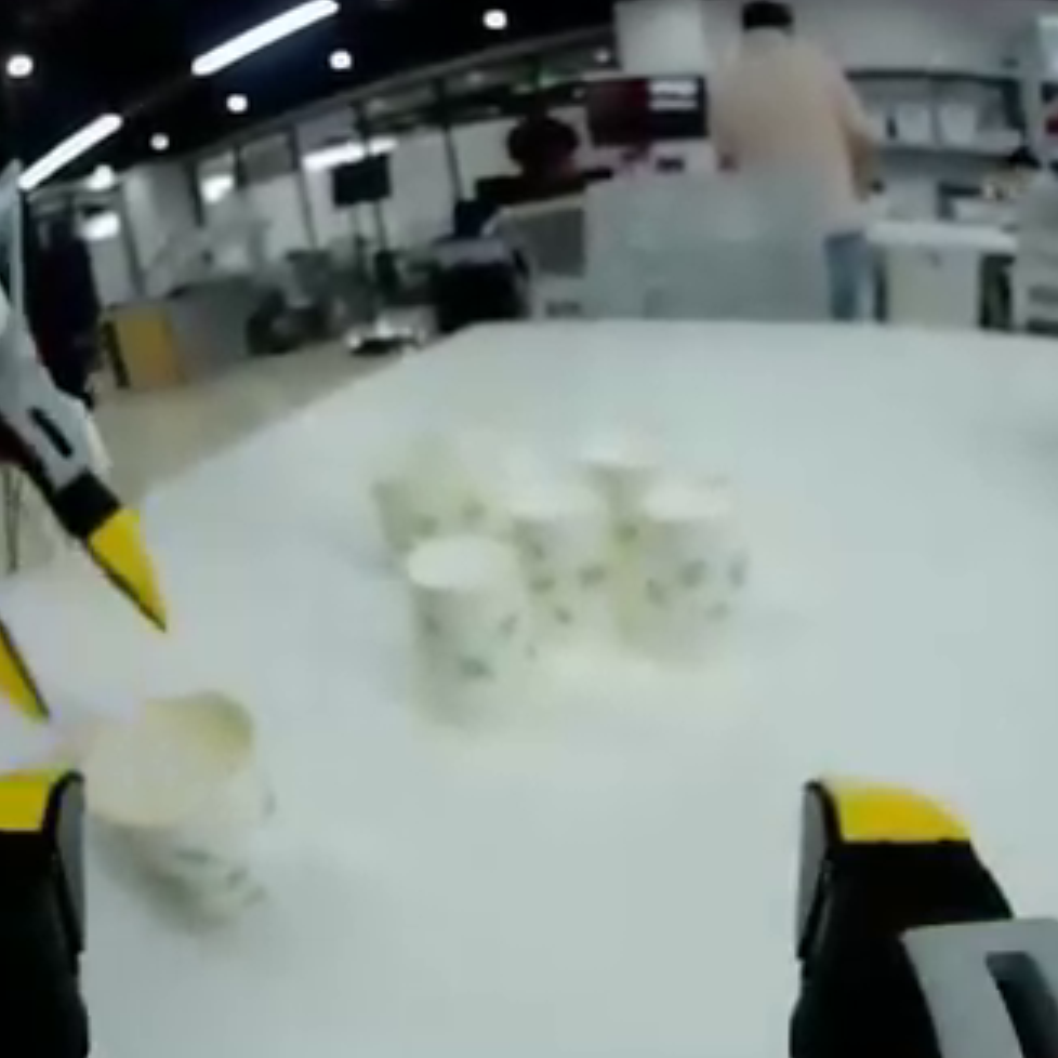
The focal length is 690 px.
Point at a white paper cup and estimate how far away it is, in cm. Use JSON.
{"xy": [475, 640], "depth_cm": 31.0}
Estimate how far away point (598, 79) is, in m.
2.607
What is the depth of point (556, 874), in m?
0.237
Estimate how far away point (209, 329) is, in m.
4.897
